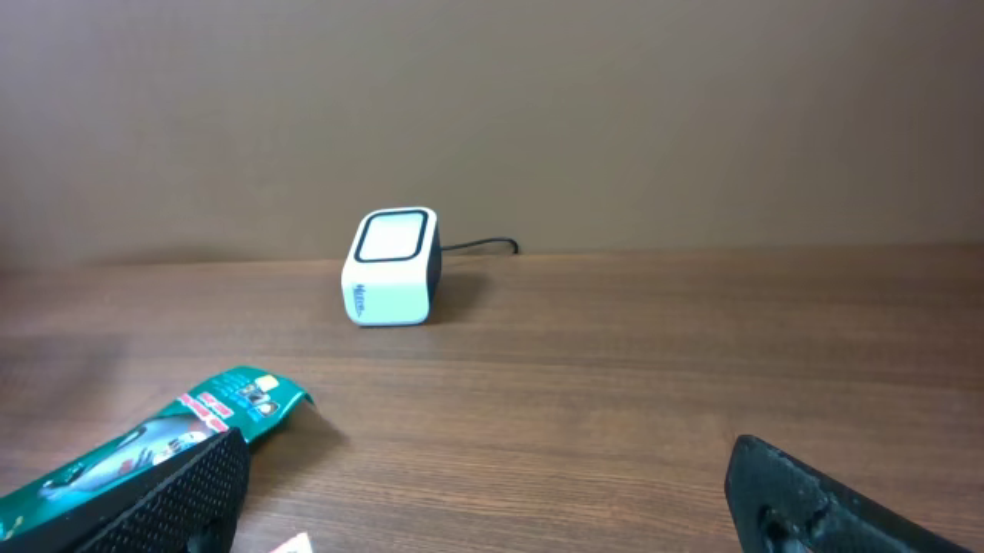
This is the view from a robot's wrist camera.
Query: Find the white barcode scanner in the camera frame (x right, y up, z backward) and report its coordinates in cm.
Result: (-9.6, 0.4, -49.7)
Query: If the gripper had to move its fingertip point to the teal packet, what x, y, z displacement in cm along the camera axes (x right, y up, z backward) would that be?
Result: (-17.9, -5.8, -27.7)
